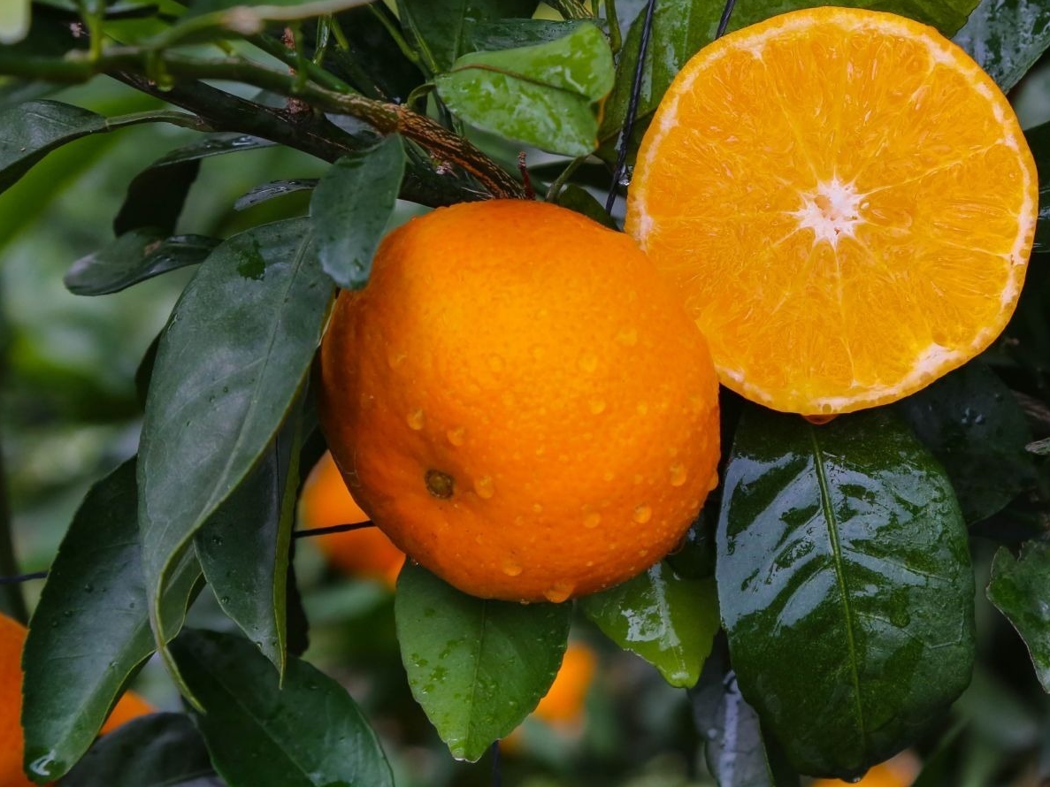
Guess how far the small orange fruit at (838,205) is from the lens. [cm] 34.0
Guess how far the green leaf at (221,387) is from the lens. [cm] 31.5
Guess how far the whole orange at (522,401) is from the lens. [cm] 31.0
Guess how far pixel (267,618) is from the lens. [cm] 32.9
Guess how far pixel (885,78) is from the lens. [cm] 33.7
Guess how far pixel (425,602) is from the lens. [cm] 35.0
